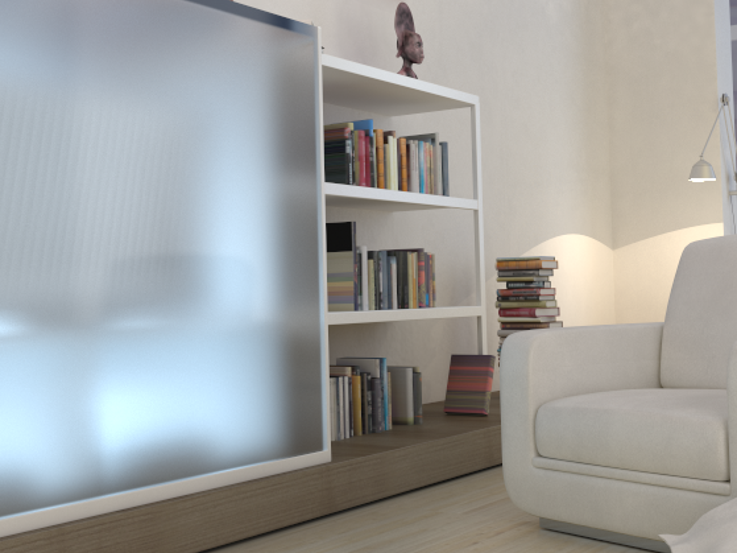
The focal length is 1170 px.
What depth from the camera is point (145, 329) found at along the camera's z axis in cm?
303

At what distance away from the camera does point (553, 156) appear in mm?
7060

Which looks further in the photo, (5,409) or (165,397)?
(165,397)

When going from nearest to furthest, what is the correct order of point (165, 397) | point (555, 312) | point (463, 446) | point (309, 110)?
1. point (165, 397)
2. point (309, 110)
3. point (463, 446)
4. point (555, 312)

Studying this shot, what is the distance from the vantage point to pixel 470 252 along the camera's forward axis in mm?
6106

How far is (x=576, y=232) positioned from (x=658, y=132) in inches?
37.3

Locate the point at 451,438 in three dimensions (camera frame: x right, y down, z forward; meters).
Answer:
(0.30, 0.60, 4.37)

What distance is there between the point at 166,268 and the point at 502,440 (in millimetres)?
1165

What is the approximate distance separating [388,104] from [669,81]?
10.4 ft

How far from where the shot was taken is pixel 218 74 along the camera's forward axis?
331 cm

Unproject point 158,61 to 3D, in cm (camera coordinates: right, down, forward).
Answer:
(-56, -58, 309)

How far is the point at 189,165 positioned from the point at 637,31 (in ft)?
17.2

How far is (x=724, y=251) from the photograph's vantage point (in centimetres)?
374

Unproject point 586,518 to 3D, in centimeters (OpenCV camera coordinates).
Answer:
(60, 67, 332)

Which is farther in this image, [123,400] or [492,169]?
[492,169]

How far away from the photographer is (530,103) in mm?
6810

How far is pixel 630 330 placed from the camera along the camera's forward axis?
3.76 m

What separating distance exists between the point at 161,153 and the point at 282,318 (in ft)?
2.31

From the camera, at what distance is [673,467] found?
308 centimetres

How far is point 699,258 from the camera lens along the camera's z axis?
3.81 metres

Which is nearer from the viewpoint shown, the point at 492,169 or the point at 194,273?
the point at 194,273

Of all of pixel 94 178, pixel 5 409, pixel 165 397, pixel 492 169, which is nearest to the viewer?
pixel 5 409

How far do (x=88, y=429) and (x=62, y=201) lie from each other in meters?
0.56
